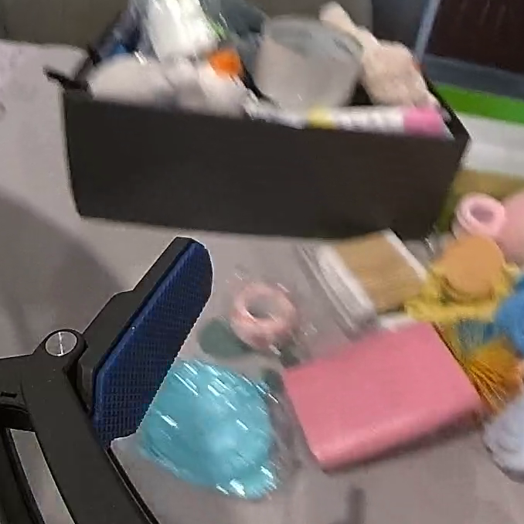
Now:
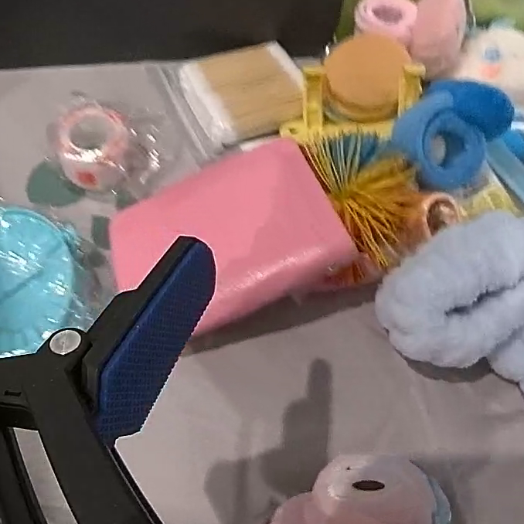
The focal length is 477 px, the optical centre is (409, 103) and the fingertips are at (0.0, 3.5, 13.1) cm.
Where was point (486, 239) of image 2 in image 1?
out of view
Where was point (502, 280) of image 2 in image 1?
out of view
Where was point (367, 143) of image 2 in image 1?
[483, 327]
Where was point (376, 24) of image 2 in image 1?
[475, 224]
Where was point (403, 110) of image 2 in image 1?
[499, 296]
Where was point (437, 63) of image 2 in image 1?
[521, 256]
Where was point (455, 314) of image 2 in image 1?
out of view
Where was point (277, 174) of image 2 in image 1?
[422, 349]
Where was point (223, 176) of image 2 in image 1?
[379, 348]
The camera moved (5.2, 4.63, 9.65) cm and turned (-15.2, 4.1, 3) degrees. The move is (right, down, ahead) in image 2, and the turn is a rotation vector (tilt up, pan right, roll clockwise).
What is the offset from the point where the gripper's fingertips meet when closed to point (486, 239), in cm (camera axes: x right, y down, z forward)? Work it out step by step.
Same point in image 1: out of view, so can't triangulate
Estimated depth: about 19.4 cm
Right of the camera: about 3.2 cm
Down from the camera: about 5.8 cm
From the fingertips = (right, down, depth) - fingertips = (3.2, 5.8, 19.4) - (0.0, 3.5, 13.1) = (3.2, 2.3, 6.3) cm
Between the fingers? no
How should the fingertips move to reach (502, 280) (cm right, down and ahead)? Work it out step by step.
Same point in image 1: out of view, so can't triangulate
Estimated depth: about 17.9 cm
Right of the camera: about 3.7 cm
Down from the camera: about 7.1 cm
From the fingertips = (right, down, depth) - fingertips = (3.7, 7.1, 17.9) - (0.0, 3.5, 13.1) = (3.7, 3.6, 4.8) cm
Between the fingers? no
